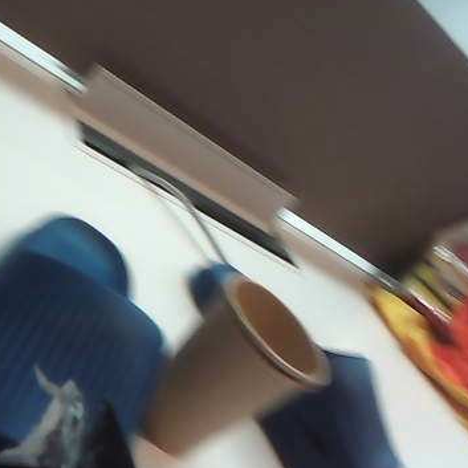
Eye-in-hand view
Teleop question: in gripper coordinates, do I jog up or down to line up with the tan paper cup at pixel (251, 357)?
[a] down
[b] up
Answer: a
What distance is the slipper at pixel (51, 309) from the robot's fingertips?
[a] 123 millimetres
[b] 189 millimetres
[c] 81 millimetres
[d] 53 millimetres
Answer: b
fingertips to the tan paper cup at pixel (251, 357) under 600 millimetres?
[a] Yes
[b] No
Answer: a
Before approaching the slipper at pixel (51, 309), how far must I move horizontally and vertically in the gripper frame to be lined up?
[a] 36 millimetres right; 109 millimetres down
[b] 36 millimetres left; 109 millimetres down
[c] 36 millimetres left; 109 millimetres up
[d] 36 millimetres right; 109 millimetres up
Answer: b
